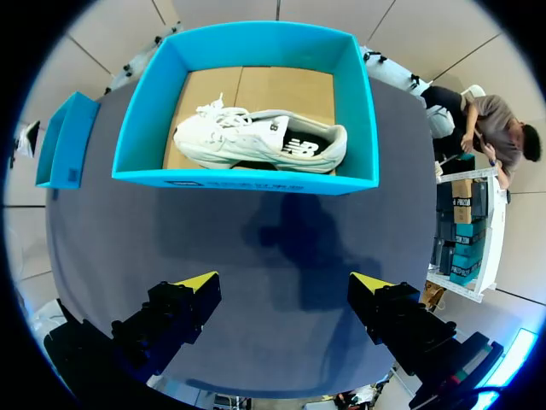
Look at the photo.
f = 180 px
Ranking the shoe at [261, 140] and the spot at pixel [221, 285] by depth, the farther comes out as the spot at pixel [221, 285].
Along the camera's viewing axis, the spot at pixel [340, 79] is 28.1 cm out.
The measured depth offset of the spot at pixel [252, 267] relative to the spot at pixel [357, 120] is 9.0 cm.
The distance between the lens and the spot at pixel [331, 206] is 33.7 cm.
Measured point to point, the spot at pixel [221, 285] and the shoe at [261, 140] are 27.9 cm apart.
